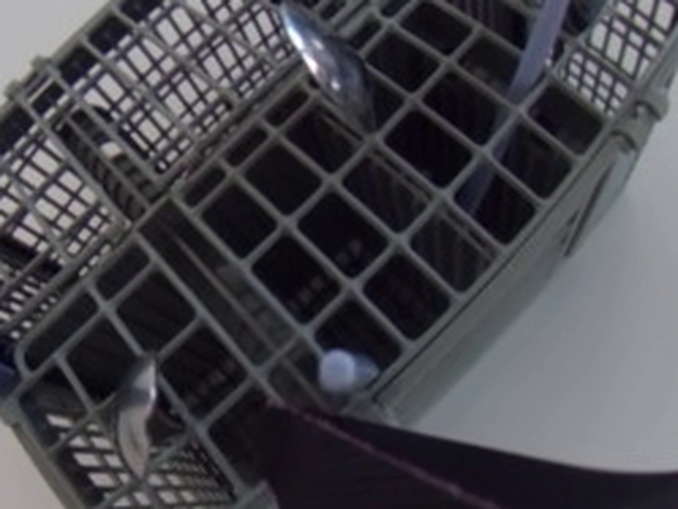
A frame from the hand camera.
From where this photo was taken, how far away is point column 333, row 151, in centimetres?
14.8 cm
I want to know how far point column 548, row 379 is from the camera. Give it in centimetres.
23.3 cm
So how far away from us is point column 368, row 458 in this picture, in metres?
0.073 m
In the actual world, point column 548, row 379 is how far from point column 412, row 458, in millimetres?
183 mm
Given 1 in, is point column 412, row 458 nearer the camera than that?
No
